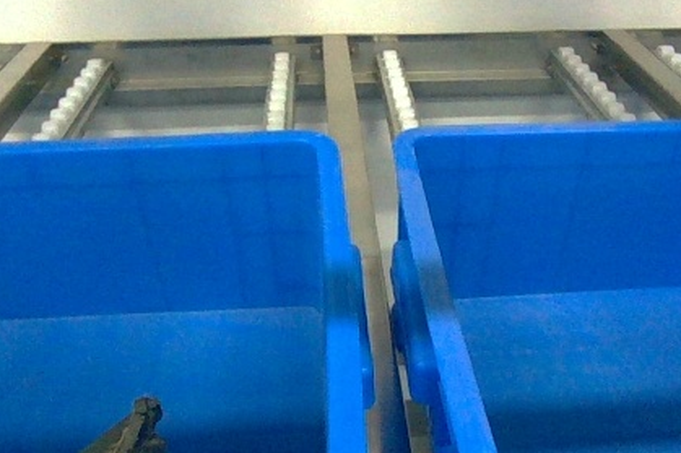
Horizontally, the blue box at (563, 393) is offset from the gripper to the right.
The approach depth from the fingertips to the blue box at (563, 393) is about thirty-one centimetres.
